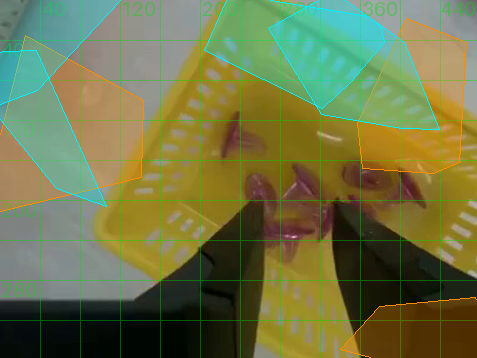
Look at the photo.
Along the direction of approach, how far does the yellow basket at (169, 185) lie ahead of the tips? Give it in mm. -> 66
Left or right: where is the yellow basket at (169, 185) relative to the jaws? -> left
